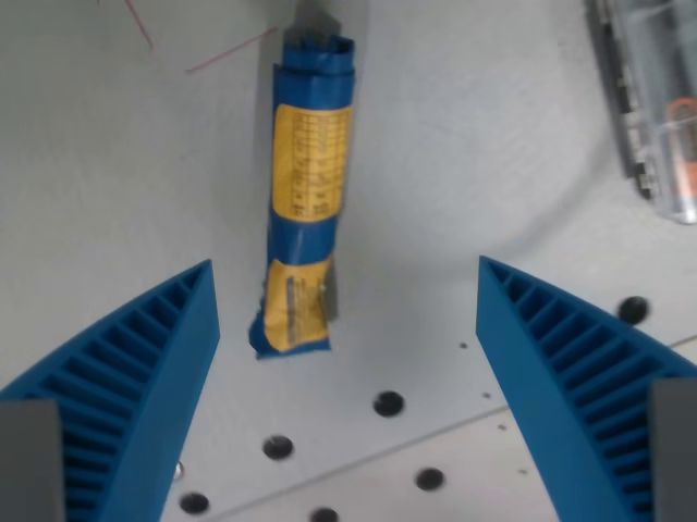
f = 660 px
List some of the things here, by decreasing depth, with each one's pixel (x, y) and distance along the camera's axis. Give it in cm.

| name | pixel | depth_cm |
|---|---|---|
| clear plastic container | [657, 39] | 27.7 |
| blue yellow rolled wrapper | [314, 83] | 26.3 |

